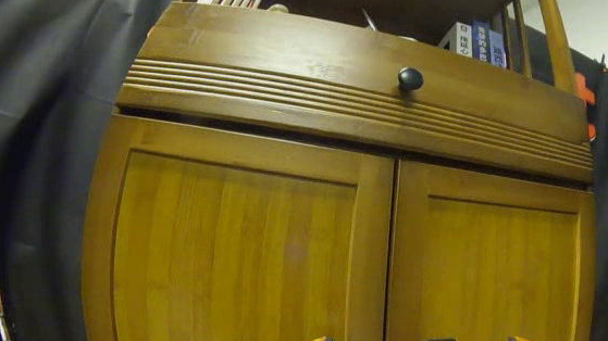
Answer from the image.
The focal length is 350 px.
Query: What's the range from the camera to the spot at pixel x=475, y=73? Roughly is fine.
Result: 35 cm
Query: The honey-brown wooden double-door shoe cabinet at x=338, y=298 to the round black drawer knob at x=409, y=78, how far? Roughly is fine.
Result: 23 cm
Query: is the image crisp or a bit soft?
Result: a bit soft
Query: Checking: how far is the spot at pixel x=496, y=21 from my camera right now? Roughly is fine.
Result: 64 cm
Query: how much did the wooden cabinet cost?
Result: can't tell from a photo
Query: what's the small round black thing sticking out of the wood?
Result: a drawer knob
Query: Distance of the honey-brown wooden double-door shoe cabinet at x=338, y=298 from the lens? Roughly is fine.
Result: 27 cm
